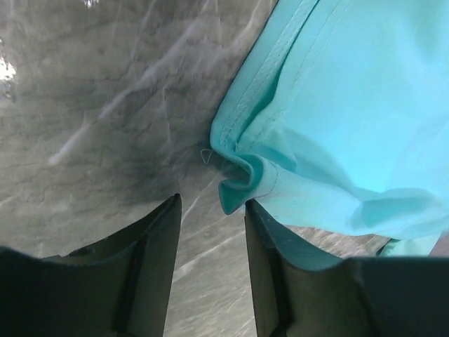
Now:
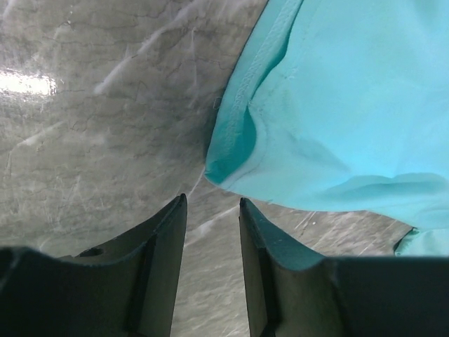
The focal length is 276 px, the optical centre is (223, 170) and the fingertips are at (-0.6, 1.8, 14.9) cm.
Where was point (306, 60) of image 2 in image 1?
[297, 101]
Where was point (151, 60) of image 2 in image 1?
[116, 123]
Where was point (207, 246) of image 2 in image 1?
[190, 282]
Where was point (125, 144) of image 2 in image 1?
[92, 208]
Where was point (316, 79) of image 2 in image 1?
[307, 117]
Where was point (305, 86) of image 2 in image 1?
[296, 125]
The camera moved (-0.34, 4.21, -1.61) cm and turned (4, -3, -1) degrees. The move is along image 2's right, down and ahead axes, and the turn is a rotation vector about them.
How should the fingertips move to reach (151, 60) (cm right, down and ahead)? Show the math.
Match in image 1: (116, 123)
Lens distortion: small
Corrected for the turn = (116, 123) rotated by (-4, 3, 1) degrees = (134, 142)
Parallax in y = 142 - 60 = 82 px
Pixels from centre = 142 - 170 = -28 px
Depth = (focal length · move down - pixels from centre · move ahead) / parallax = (276 · 4.21 - (-28) · (-1.61)) / 82 = (1161.96 - 45.08) / 82 = 1116.88 / 82 = 13.6 cm
Right of the camera = (x - centre x) · depth / focal length = (151 - 223) · 13.6 / 276 = -3.5 cm
Down from the camera = (y - centre y) · depth / focal length = (60 - 170) · 13.6 / 276 = -5.4 cm
Offset = (right, down, depth) - fingertips = (-3.5, -5.4, 13.6) - (-0.6, 1.8, 14.9) = (-2.9, -7.2, -1.3) cm
Would the fingertips close on that exact spot? no
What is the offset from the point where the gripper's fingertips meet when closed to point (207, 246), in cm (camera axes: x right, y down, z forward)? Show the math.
Match in image 1: (190, 282)
Lens distortion: small
Corrected for the turn = (190, 282) rotated by (-4, 3, 1) degrees = (202, 304)
Parallax in y = 304 - 246 = 58 px
Pixels from centre = 304 - 170 = 134 px
Depth = (focal length · move down - pixels from centre · move ahead) / parallax = (276 · 4.21 - 134 · (-1.61)) / 58 = (1161.96 - (-215.74)) / 58 = 1377.7 / 58 = 23.8 cm
Right of the camera = (x - centre x) · depth / focal length = (207 - 223) · 23.8 / 276 = -1.4 cm
Down from the camera = (y - centre y) · depth / focal length = (246 - 170) · 23.8 / 276 = 6.6 cm
Offset = (right, down, depth) - fingertips = (-1.4, 6.6, 23.8) - (-0.6, 1.8, 14.9) = (-0.8, 4.8, 8.9) cm
Would the fingertips close on that exact spot? no
